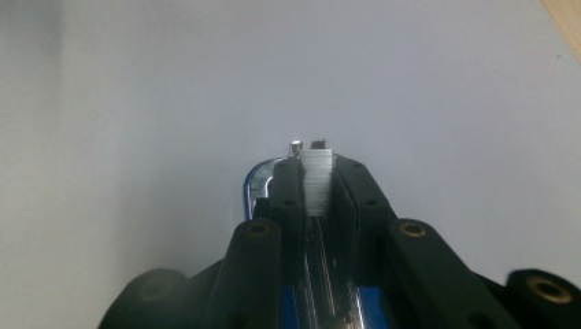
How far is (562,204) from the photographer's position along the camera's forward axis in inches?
6.03

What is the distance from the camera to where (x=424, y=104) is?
17.2 cm

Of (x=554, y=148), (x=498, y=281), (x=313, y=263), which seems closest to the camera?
(x=313, y=263)

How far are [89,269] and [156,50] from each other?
0.414ft

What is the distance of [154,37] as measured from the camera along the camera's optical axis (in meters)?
0.184

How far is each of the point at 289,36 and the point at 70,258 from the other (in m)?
0.168

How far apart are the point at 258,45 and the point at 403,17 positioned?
0.099 meters

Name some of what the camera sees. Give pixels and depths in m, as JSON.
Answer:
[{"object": "metal staple channel", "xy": [315, 181], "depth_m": 0.096}]

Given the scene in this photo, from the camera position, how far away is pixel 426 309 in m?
0.048

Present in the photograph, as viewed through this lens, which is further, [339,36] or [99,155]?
[339,36]

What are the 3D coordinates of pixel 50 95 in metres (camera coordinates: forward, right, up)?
(0.166, -0.135, 0.039)

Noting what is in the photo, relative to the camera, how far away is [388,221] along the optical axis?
2.80 inches

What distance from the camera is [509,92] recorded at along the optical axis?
0.178 m

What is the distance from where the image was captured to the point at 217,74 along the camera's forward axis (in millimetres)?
175

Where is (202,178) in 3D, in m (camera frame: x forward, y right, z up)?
(0.151, -0.044, -0.008)

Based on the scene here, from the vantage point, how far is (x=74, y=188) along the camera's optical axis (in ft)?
0.482

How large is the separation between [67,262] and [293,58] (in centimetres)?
15.8
